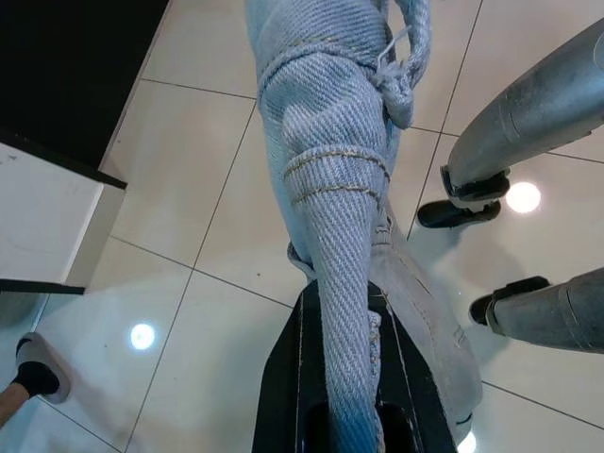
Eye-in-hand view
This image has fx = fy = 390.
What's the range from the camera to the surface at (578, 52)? Approximately 33.5 centimeters.
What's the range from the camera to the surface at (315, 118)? Approximately 8.6 centimeters.
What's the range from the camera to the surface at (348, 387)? Approximately 6.4 centimeters.
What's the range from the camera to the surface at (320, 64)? Approximately 8.9 centimeters.
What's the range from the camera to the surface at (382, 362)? Approximately 6.9 centimeters.
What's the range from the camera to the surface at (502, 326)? Approximately 59.6 centimeters.
